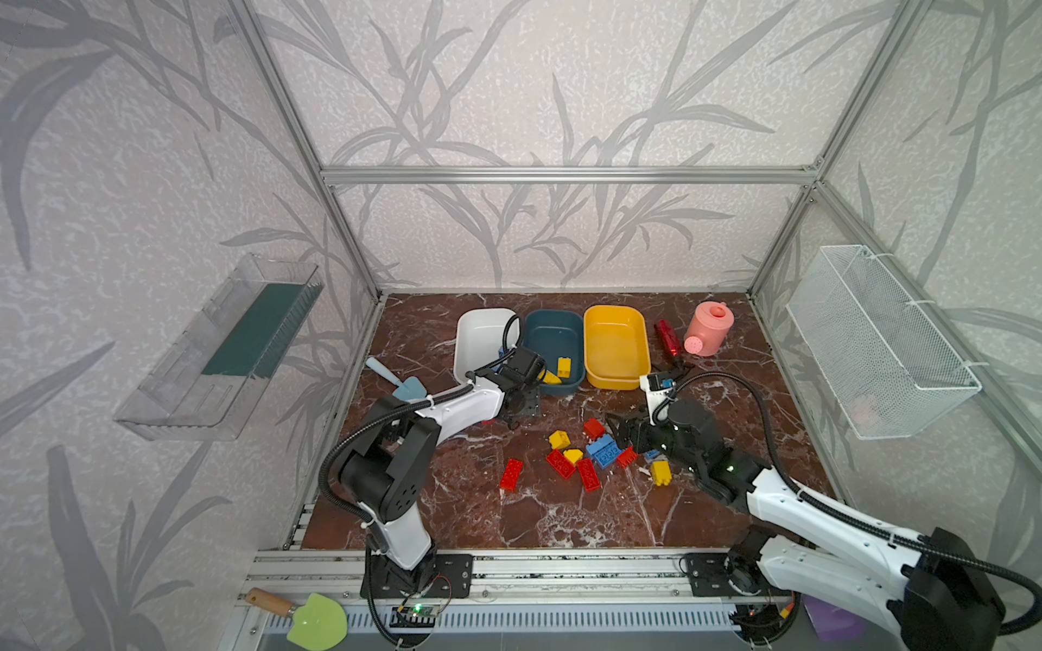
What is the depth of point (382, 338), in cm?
112.2
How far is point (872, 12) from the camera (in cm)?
74.2
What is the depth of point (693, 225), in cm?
110.6
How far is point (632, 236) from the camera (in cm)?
113.6
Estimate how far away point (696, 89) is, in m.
0.845
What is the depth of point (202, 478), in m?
0.664
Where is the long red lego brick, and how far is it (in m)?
(513, 473), 0.861 m
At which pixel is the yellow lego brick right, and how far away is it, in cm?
(661, 471), 84.5 cm
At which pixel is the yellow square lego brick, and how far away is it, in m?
(559, 440), 0.908 m
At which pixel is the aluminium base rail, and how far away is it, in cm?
(511, 593), 74.0 cm
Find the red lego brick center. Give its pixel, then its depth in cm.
(564, 466), 87.2 cm
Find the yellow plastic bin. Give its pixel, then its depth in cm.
(616, 345), 108.7 cm
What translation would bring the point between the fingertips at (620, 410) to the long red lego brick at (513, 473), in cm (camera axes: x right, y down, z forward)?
-22.3, 14.6, 4.7
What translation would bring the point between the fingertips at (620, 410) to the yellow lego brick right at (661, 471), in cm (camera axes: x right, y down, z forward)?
9.2, 13.5, 3.1
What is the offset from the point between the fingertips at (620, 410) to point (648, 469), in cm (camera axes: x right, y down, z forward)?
7.3, 14.4, 6.6
